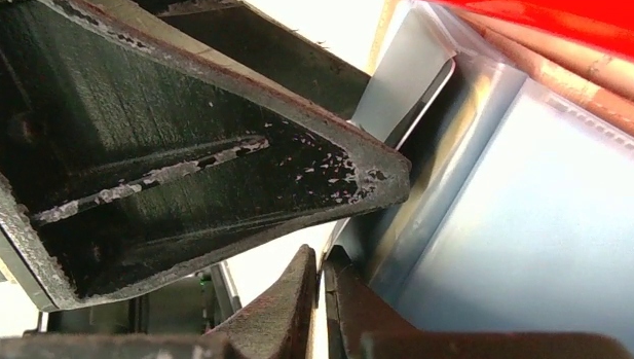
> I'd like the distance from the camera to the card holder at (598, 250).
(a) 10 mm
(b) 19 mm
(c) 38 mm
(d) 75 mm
d
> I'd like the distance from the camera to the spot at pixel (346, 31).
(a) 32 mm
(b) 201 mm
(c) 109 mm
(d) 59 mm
b
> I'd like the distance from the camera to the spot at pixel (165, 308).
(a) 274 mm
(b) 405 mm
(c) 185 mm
b
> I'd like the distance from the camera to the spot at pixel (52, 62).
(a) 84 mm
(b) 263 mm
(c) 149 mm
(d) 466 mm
a
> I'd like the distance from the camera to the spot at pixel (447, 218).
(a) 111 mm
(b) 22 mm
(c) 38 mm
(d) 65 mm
a
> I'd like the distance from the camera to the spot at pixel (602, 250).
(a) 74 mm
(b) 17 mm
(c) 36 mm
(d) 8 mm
a
